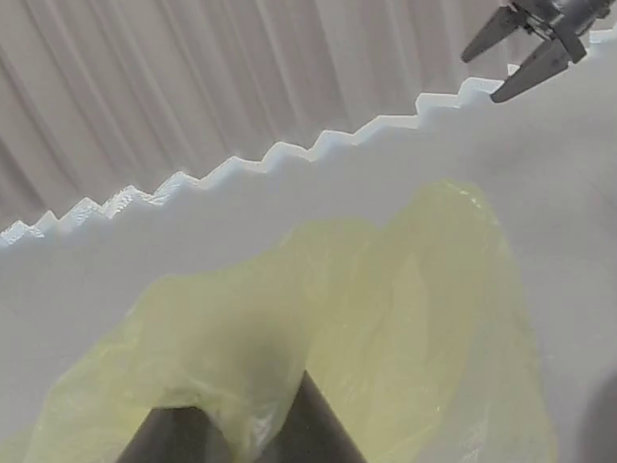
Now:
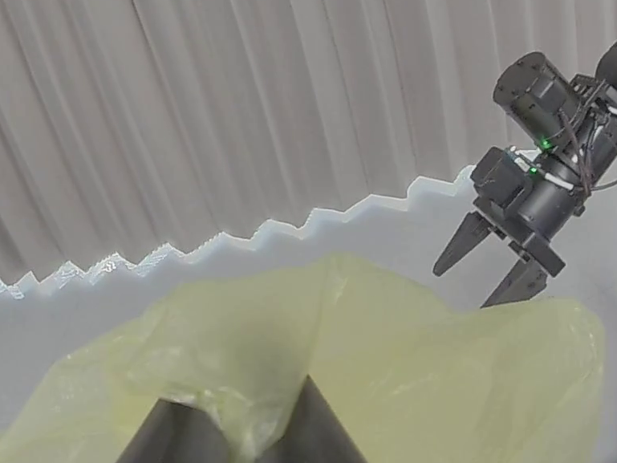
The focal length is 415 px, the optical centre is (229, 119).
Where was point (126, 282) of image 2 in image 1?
[143, 212]
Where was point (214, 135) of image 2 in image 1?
[220, 61]
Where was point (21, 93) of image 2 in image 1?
[24, 36]
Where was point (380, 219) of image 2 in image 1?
[390, 137]
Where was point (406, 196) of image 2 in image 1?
[415, 112]
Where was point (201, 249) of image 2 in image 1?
[214, 173]
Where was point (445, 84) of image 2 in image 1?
[449, 1]
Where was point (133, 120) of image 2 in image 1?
[139, 52]
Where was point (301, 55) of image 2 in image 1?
out of view
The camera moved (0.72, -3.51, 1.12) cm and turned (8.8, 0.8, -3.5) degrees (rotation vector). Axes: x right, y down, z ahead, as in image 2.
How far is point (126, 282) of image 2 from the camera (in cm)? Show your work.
In image 1: (143, 212)
Lens distortion: too large to triangulate
Depth by eye ≈ 149.3 cm
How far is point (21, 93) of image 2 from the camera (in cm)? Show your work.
In image 1: (24, 36)
Lens distortion: too large to triangulate
Depth by eye ≈ 136.8 cm
